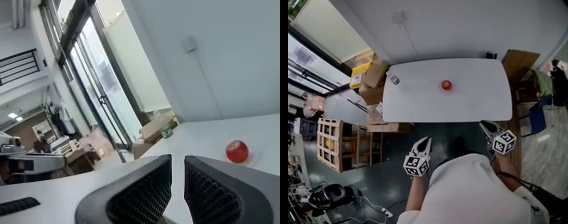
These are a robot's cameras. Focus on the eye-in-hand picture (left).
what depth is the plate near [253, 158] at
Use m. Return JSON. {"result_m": 0.43}
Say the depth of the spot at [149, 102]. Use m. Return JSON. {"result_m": 1.80}
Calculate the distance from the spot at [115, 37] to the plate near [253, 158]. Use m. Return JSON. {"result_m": 1.82}
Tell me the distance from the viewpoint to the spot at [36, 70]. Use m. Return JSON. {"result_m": 3.87}
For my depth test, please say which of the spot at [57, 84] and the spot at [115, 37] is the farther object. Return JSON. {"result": "spot at [57, 84]"}
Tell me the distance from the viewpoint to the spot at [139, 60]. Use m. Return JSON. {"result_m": 1.58}
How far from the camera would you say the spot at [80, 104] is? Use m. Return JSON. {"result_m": 3.65}
